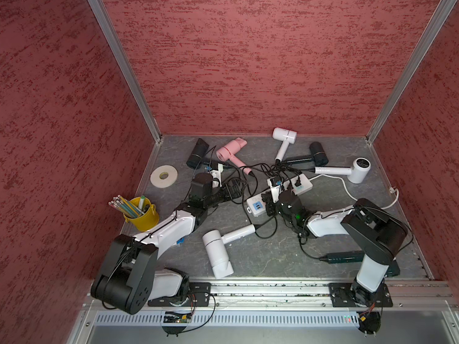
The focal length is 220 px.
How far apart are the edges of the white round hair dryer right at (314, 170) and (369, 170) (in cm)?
23.3
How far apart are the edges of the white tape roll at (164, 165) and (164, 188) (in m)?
0.13
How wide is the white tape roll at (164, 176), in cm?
12.2
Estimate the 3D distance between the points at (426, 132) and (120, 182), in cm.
125.7
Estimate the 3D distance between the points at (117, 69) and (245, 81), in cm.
52.6
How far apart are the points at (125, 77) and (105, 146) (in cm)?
32.4
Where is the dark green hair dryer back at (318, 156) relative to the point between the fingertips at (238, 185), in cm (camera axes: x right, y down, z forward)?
37.3, -11.7, 21.2
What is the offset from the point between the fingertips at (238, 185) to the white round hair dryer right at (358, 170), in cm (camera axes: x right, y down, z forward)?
52.1, -5.1, 10.8
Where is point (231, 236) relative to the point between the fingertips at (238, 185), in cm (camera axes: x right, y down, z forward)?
-2.3, 18.9, -3.2
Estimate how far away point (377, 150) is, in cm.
122.8
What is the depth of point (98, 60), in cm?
79.8
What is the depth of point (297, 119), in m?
1.17
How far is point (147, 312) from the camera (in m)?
0.72
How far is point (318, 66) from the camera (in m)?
0.95
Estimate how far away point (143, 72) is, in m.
0.97
